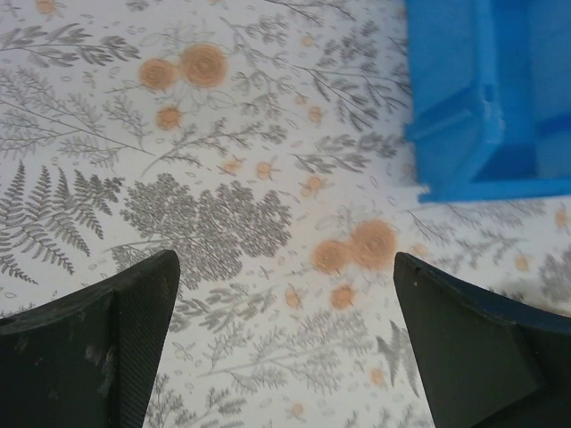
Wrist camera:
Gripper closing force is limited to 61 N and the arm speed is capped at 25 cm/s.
depth of point column 244, row 366
Give it in mm. 308
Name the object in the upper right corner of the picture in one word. Bin
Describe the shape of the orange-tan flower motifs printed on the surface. Round.
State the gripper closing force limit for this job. The gripper closing force is limited to 61 N.
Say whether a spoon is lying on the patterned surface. No, there isn't one.
If I'm looking through this camera, how far away is the bin @ column 453, row 116? Give it in mm. 243
